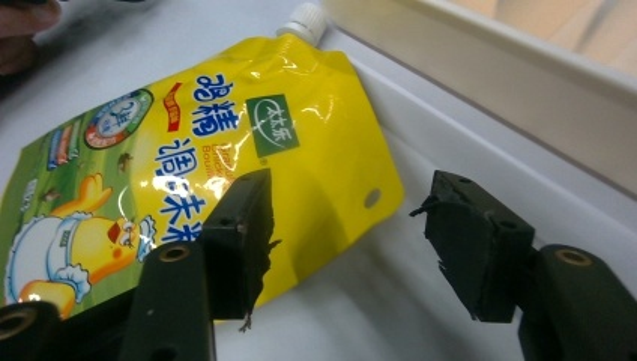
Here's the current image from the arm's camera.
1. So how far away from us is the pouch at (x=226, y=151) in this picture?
~5.9 in
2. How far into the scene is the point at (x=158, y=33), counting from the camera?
~9.5 in
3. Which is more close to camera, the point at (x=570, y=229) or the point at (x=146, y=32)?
the point at (x=570, y=229)
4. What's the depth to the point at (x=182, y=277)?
~2.4 in
